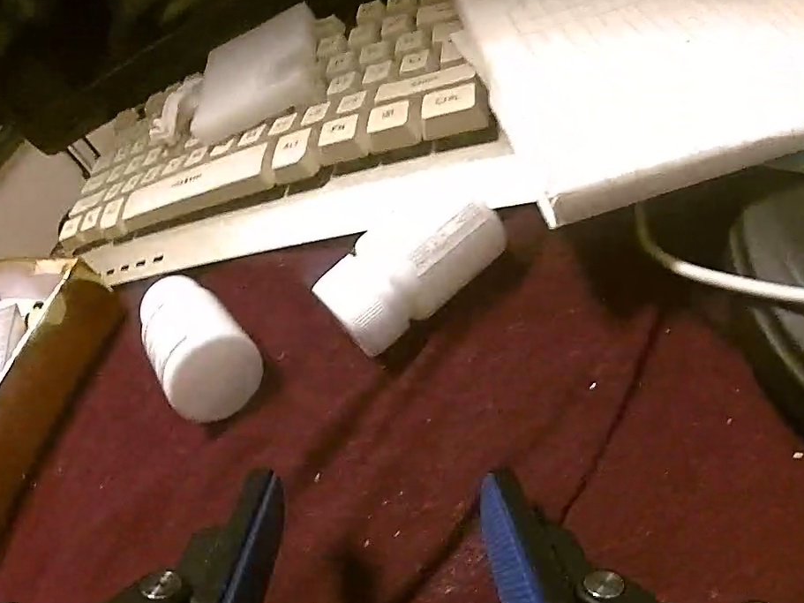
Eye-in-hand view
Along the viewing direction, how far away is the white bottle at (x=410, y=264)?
15.8 centimetres
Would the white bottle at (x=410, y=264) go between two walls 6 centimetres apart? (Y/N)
Y
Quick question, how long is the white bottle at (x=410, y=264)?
5.4 centimetres
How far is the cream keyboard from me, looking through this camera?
20.2 centimetres
